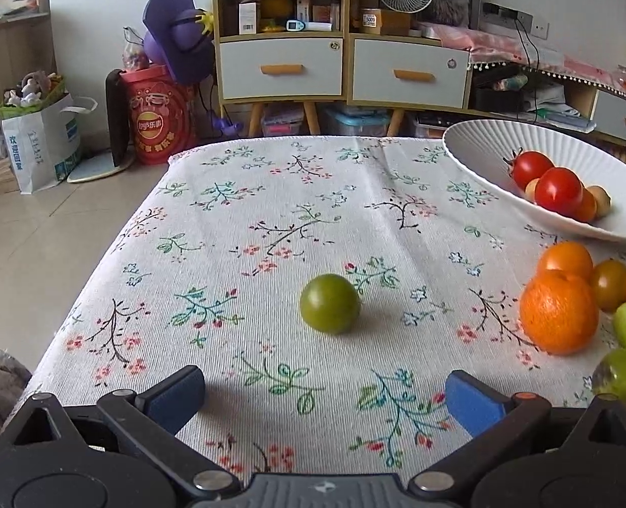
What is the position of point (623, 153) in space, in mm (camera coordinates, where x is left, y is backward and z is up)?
(-1318, -1160, 468)

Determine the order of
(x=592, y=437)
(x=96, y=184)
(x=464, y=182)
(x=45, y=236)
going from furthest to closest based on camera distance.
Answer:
1. (x=96, y=184)
2. (x=45, y=236)
3. (x=464, y=182)
4. (x=592, y=437)

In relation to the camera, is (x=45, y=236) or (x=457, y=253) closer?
(x=457, y=253)

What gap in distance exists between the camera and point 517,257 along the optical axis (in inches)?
8.44

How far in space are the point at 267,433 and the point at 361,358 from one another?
0.176 feet

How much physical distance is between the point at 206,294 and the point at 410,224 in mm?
137

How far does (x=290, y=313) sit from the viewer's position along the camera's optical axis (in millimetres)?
184

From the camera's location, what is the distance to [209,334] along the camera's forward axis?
0.173 metres

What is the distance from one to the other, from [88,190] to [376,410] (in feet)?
4.232

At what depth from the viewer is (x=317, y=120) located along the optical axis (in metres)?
1.173

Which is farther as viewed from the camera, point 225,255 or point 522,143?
point 522,143

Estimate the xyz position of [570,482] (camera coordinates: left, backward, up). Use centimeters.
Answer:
(-4.5, -4.4, -3.9)

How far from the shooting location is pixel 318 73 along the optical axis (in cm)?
104.1

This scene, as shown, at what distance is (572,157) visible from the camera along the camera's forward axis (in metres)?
0.302

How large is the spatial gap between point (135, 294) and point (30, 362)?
1.991 ft

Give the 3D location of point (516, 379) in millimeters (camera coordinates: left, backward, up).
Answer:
(-92, -146, -55)

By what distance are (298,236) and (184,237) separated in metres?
0.077

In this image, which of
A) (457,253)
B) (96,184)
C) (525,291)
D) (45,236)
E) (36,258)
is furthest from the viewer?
(96,184)

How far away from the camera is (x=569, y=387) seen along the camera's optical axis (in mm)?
138

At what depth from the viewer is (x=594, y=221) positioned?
0.241m

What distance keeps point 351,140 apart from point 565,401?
1.012ft

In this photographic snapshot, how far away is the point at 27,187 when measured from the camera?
1135mm

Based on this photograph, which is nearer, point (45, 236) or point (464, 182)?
point (464, 182)
